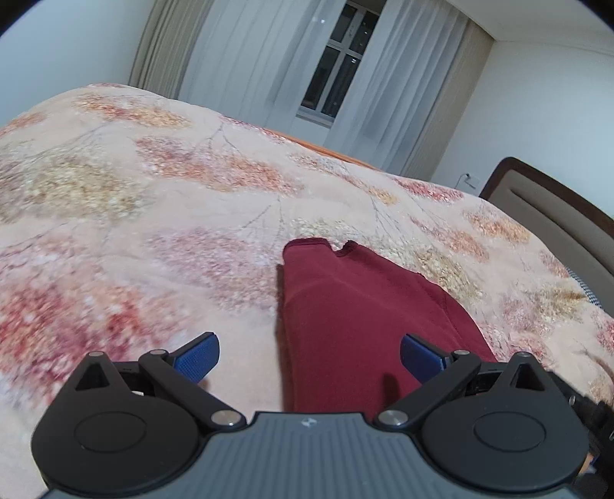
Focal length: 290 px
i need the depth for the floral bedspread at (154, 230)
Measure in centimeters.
About 26.0 cm.
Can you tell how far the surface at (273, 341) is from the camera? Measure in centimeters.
About 21.2 cm.
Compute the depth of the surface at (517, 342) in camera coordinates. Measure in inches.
About 13.9 in.
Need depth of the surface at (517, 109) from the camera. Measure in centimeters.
About 165.4 cm.
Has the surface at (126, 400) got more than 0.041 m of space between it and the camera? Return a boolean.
True
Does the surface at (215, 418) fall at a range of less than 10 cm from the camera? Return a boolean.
True
